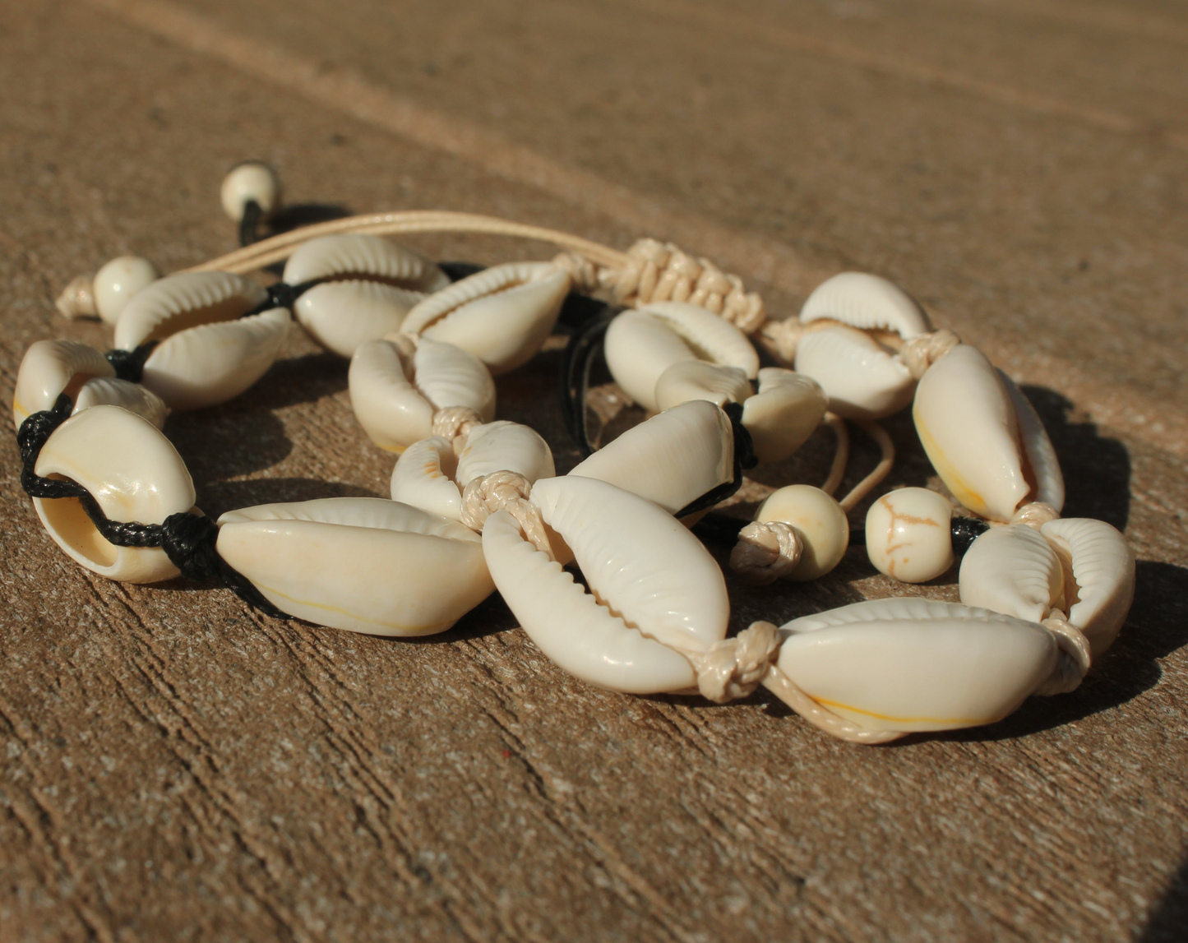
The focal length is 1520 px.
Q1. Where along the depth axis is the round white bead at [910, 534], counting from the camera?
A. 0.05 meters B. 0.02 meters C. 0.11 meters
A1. C

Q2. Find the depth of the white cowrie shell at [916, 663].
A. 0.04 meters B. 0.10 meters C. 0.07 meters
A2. B

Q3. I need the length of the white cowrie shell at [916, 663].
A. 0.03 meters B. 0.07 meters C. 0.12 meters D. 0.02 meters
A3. D

